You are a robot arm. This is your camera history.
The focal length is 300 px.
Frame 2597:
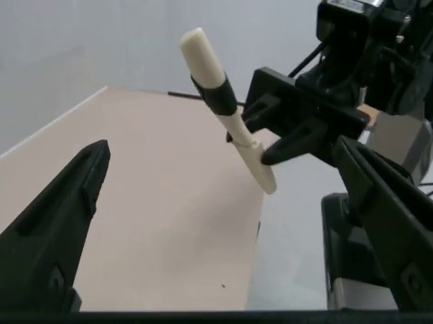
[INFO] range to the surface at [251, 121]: 29.8 cm
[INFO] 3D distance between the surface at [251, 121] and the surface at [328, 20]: 11.4 cm
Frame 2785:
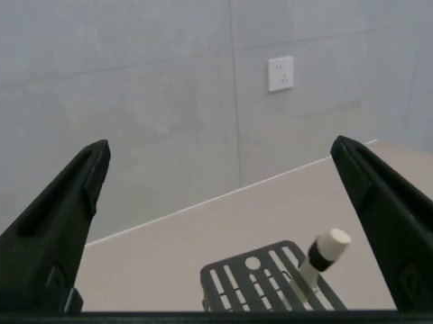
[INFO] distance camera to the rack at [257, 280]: 29.9 cm
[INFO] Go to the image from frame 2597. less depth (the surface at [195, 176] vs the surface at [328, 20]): the surface at [328, 20]
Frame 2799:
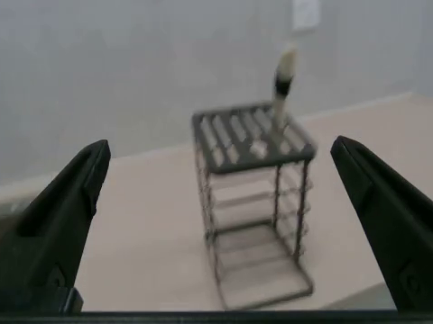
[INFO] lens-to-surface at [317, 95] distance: 96.8 cm
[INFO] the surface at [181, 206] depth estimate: 54.1 cm
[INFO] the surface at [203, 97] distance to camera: 81.4 cm
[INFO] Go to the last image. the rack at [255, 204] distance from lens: 54.1 cm
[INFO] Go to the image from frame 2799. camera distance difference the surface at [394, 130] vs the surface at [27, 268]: 77.7 cm
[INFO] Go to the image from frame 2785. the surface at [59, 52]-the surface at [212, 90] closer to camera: the surface at [59, 52]
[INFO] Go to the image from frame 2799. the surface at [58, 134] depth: 70.1 cm
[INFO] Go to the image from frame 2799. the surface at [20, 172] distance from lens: 69.3 cm
